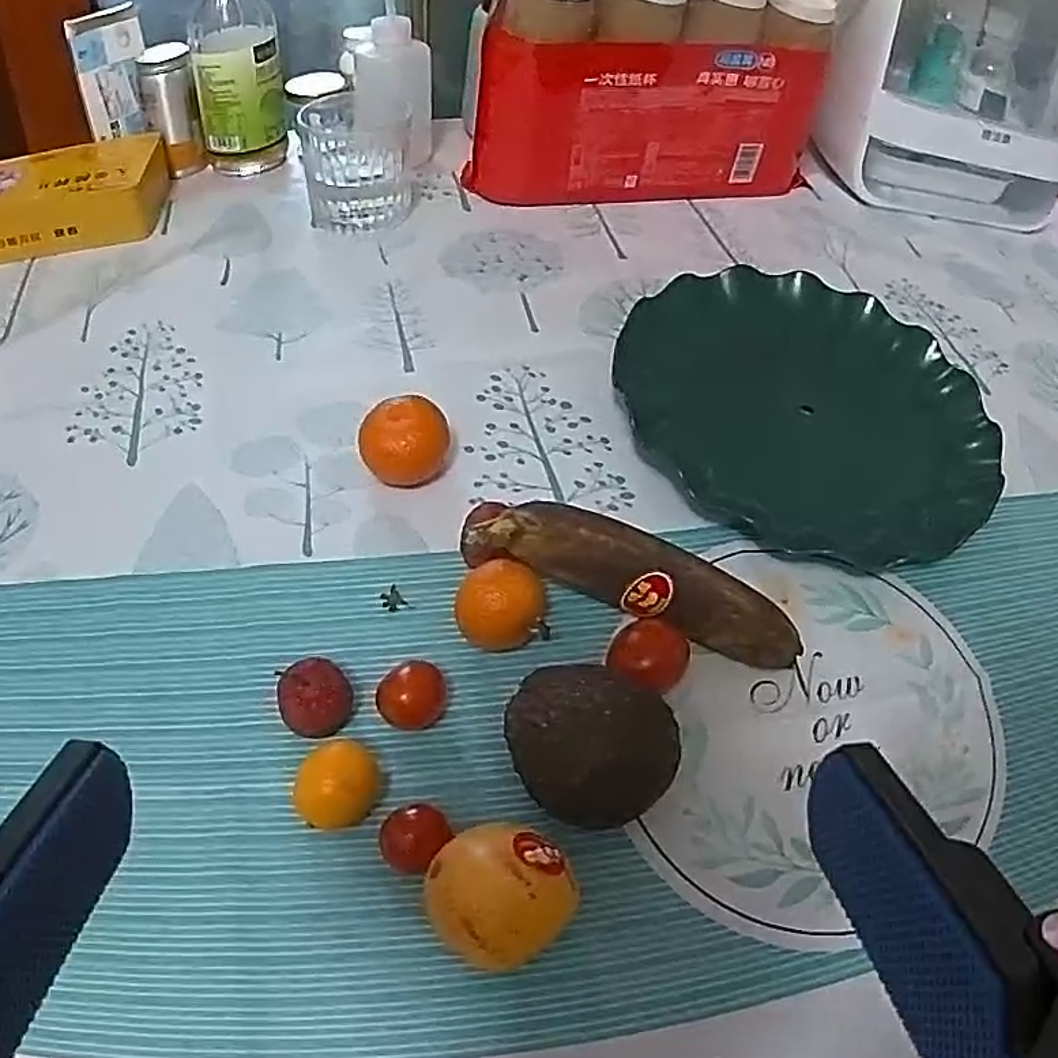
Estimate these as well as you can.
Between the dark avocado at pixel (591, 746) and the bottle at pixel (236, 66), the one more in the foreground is the dark avocado.
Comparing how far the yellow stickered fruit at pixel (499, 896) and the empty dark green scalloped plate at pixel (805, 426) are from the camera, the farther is the empty dark green scalloped plate.
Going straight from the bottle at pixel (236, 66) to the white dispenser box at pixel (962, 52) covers 60 centimeters.
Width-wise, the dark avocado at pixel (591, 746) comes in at 7 centimeters.
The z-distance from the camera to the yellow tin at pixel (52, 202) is 55 centimeters.
